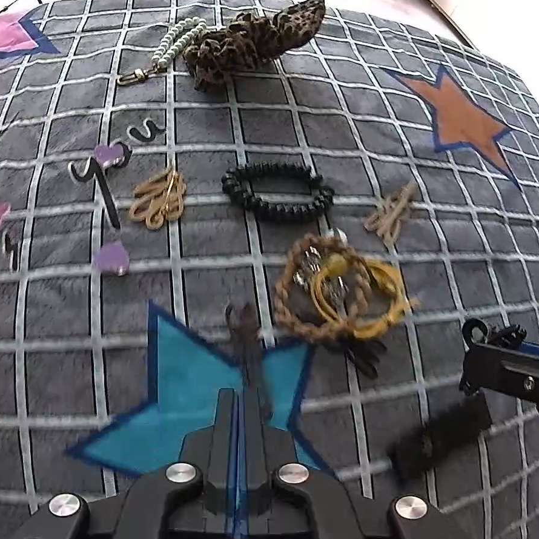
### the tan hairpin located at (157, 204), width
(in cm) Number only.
3.7

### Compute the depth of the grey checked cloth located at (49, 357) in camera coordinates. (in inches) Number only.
6.8

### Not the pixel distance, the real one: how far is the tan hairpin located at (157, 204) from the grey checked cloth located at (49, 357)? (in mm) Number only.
103

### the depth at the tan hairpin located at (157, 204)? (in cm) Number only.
20.3

